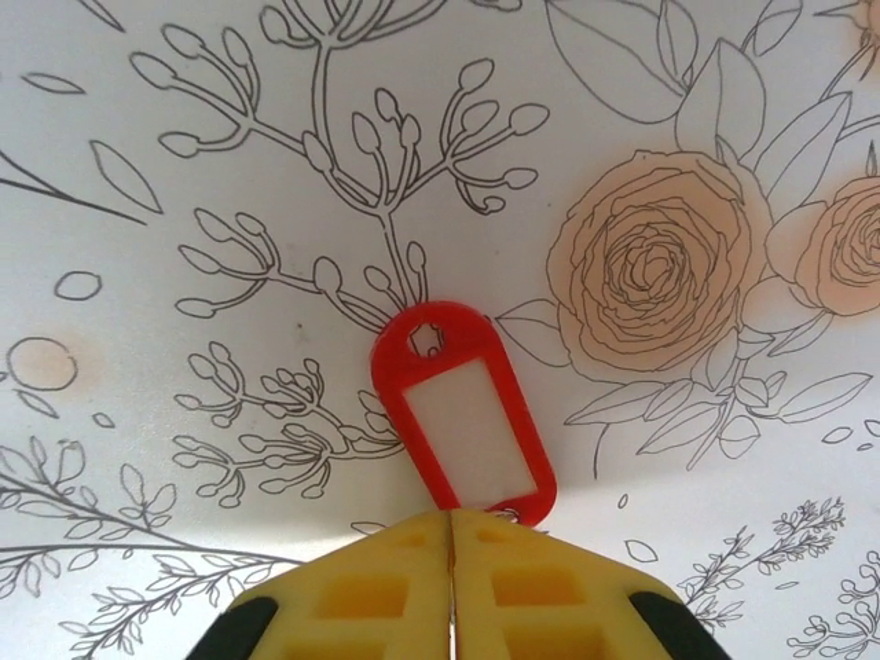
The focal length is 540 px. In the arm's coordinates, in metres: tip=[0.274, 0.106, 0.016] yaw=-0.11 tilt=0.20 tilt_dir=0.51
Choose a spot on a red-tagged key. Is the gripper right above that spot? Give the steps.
Red-tagged key: at (464, 413)
Spot straight below the gripper: (445, 512)
Error right in the picture ≈ 0.004 m
Error up in the picture ≈ 0.020 m
Picture right, in the arm's axes = (cos(yaw), sin(yaw)) = (cos(-0.11), sin(-0.11)) = (0.994, -0.110)
Picture up, in the arm's axes = (-sin(yaw), cos(yaw)) = (0.110, 0.994)
Move = error right × picture right + error up × picture up = 0.004 × (0.994, -0.110) + 0.020 × (0.110, 0.994) = (0.006, 0.019) m
New position = tip + move = (0.274, 0.106) + (0.006, 0.019) = (0.280, 0.125) m
Distance to move = √(0.006² + 0.019²) = 0.01992 m
Lined up (within 0.02 m)? 0.01992 < 0.02, so yes
